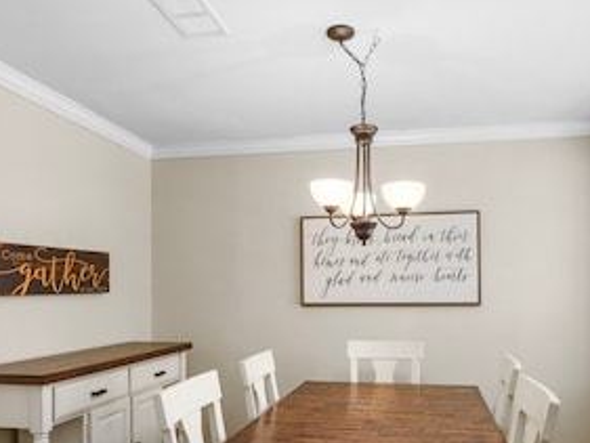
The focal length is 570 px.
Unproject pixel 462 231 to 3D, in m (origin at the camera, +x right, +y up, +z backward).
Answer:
(1.12, -0.08, -3.70)

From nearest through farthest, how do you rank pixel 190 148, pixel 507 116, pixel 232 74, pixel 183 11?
pixel 183 11, pixel 232 74, pixel 507 116, pixel 190 148

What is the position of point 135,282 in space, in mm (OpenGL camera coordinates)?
(-1118, -452, -4065)

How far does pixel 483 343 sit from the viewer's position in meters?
3.61

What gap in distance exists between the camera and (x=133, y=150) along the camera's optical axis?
4129 millimetres

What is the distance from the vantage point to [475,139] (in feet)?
12.4

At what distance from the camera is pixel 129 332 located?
394 centimetres

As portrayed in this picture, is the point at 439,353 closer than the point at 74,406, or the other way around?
the point at 74,406

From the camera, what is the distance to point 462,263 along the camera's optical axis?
12.1 feet

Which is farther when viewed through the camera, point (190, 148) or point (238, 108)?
point (190, 148)

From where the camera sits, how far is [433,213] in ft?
12.4

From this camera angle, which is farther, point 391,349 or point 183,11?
point 391,349

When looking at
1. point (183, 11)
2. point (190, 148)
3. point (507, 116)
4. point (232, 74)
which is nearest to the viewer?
point (183, 11)

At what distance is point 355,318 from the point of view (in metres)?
3.83

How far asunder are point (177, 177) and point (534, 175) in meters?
2.50

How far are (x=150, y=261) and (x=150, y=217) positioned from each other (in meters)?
0.33

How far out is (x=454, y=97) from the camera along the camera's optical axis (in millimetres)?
3217

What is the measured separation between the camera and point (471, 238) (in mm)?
3683

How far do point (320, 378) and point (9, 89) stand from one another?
251cm

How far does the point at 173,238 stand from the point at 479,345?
91.1 inches

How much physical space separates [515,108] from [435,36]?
114 centimetres

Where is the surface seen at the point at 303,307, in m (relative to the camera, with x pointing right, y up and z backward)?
(0.07, -0.62, -3.94)

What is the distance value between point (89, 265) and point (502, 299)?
8.55ft
